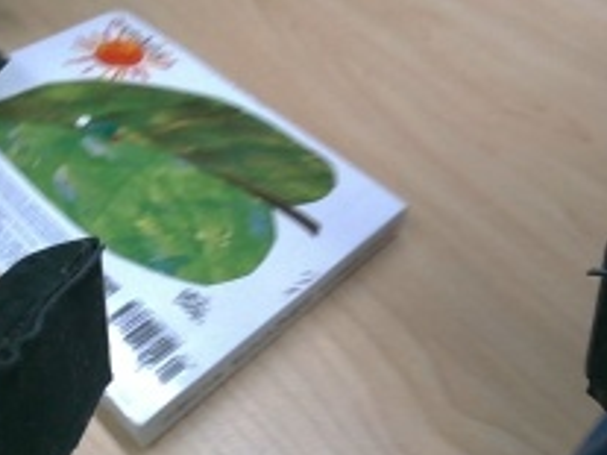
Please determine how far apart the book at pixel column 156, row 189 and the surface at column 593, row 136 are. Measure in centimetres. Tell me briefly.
21.0 centimetres
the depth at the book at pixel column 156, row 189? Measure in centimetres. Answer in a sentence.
It's about 23.9 centimetres away.
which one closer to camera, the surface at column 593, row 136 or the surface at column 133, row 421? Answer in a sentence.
The surface at column 133, row 421 is in front.
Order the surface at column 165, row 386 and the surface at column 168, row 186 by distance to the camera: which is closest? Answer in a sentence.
It looks like the surface at column 165, row 386 is nearer.
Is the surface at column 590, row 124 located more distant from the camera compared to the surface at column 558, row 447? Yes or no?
yes
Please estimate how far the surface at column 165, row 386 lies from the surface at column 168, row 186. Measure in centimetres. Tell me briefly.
Around 8.1 centimetres, point to point.
